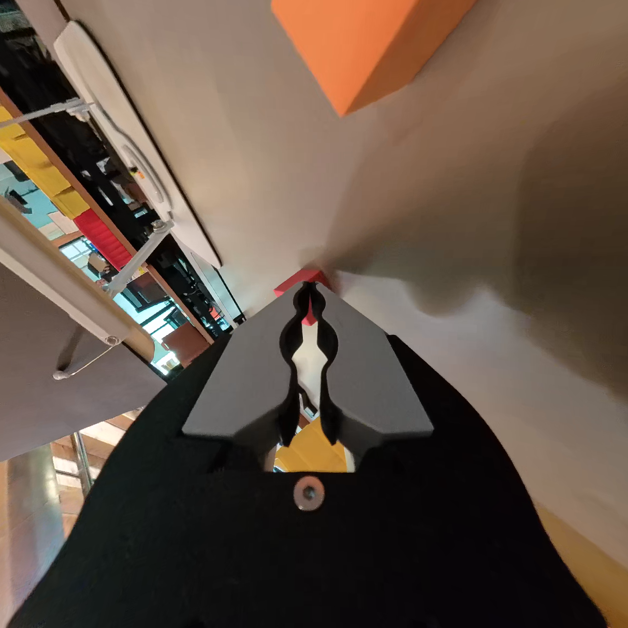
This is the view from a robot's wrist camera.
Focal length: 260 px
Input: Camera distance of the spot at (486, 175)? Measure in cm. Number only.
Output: 6.8
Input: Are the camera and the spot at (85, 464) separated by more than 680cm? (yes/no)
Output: No.
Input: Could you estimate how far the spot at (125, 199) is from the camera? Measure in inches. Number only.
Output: 125.1
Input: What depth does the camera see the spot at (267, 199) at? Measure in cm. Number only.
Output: 15.4
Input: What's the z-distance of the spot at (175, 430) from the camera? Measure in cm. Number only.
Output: 6.5
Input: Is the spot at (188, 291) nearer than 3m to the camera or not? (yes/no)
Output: Yes.
